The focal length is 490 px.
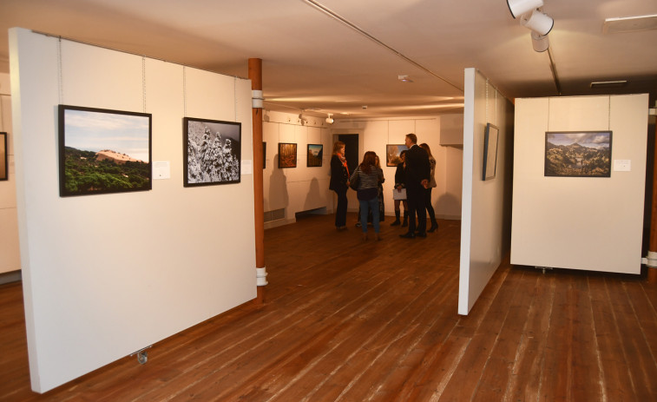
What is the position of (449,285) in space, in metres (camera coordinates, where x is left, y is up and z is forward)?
(-1.60, -1.12, 6.48)

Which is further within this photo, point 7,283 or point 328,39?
point 7,283

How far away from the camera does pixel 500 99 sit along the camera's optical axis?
679 cm

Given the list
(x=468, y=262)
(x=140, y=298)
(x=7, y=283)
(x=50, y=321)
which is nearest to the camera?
(x=50, y=321)

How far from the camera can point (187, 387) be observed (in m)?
3.65

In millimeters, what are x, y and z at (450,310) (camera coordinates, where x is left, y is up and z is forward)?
(-1355, -1220, 5449)

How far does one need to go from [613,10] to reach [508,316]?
3.11 m

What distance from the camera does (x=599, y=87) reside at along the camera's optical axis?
26.2 feet

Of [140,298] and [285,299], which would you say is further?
[285,299]

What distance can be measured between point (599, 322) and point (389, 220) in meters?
7.76

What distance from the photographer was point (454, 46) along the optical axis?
507cm

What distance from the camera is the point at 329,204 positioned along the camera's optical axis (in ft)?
47.8

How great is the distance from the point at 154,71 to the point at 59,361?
7.85 ft

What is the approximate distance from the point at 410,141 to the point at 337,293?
170 inches

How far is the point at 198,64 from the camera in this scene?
6.25 meters

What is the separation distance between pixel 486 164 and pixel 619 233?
104 inches

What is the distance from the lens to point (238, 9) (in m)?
3.79

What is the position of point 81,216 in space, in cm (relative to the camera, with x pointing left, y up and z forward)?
(184, -12, 363)

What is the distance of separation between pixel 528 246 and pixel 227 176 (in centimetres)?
468

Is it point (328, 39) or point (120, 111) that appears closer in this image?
point (120, 111)

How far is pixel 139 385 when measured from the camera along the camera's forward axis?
3.69 meters

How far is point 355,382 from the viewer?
372cm

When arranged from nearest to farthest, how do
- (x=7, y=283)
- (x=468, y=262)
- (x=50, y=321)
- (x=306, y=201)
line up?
(x=50, y=321) → (x=468, y=262) → (x=7, y=283) → (x=306, y=201)
